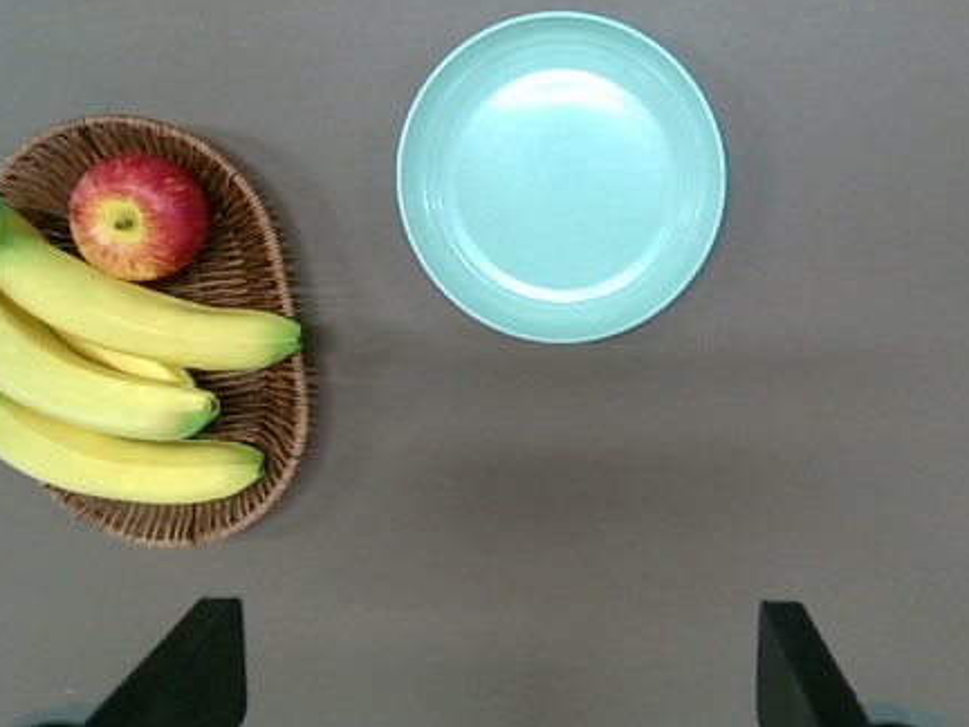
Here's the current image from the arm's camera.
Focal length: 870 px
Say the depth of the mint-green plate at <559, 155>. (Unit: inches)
21.2 in from the camera.

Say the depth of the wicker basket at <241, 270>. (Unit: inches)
22.1 in from the camera.

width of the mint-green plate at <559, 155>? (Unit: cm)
19.7 cm

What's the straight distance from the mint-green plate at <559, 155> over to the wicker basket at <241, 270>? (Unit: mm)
Approximately 219 mm.

